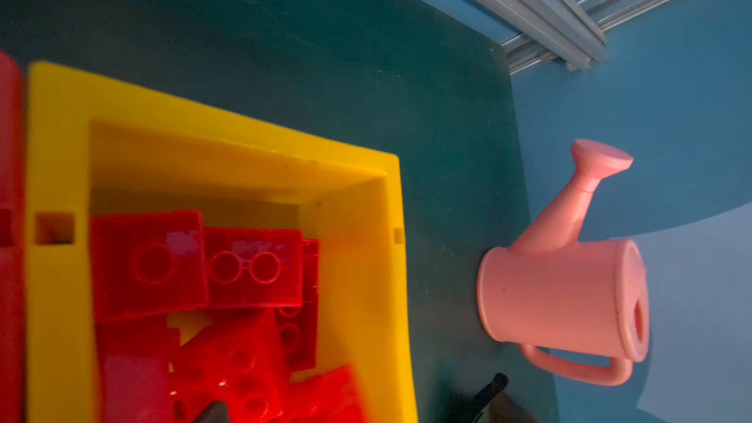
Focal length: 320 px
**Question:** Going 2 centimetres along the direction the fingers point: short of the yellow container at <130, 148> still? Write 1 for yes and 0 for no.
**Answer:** 1

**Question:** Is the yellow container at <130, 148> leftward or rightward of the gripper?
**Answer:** Left.

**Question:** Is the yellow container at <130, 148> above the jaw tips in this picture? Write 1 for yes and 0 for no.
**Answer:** 1.

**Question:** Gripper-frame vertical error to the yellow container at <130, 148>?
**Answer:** 6.3 centimetres up.

